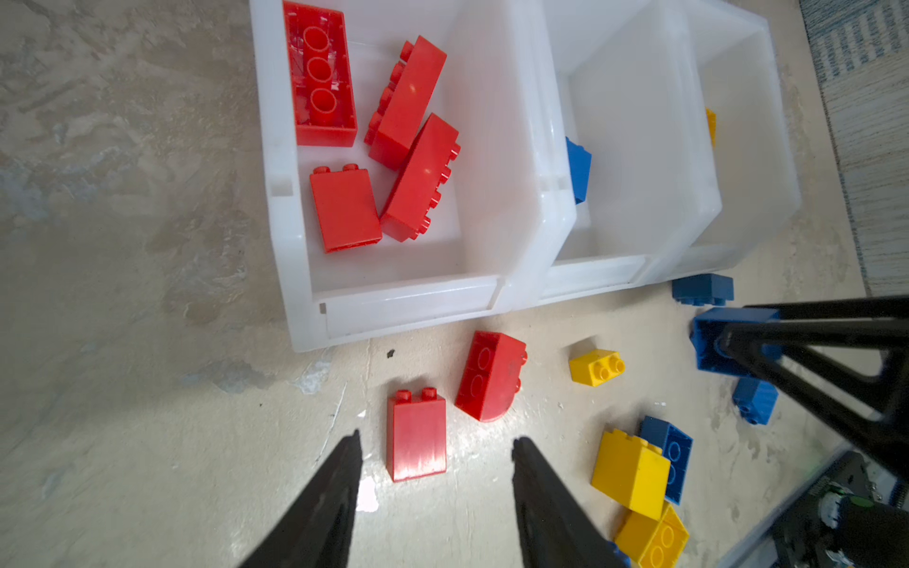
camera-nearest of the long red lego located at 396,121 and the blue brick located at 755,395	long red lego
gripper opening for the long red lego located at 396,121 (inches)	1
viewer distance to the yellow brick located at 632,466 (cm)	22
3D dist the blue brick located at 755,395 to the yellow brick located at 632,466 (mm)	185
